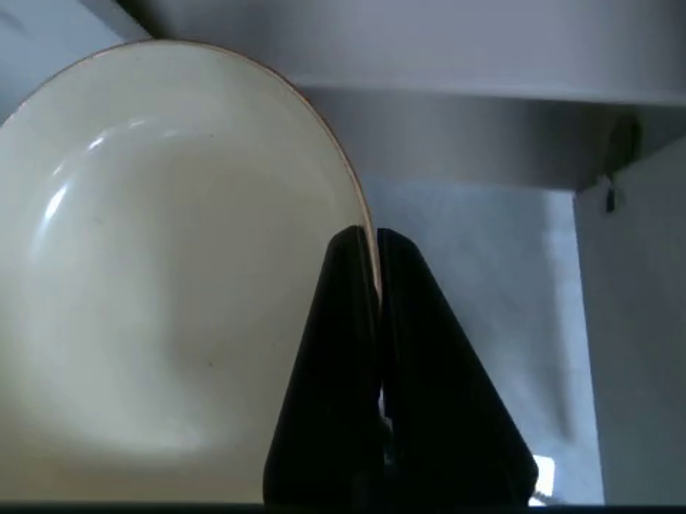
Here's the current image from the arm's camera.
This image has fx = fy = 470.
[request] The plate @ (139, 271) or point (608, 180): which one is nearer the camera?
[reply] The plate @ (139, 271).
[request] Work out how far point (213, 367) is from point (608, 180).
[reply] About 0.479 meters.
[request] Does the camera see point (146, 157) at a greater distance than point (502, 260)? Reply YES or NO.
[reply] NO.
[request] What's the range from the camera to point (213, 367)?
[reply] About 0.158 meters.
[request] What distance is point (127, 261) from the camera at?
[reply] About 0.167 meters.
[request] How far away from the viewer does point (197, 404) sit?
[reply] About 0.157 meters.
[request] How far back from the lens is point (300, 163)?
[reply] About 0.144 meters.
[request] Tell me how far it is between the plate @ (139, 271) and point (502, 260).
[reply] About 0.627 meters.
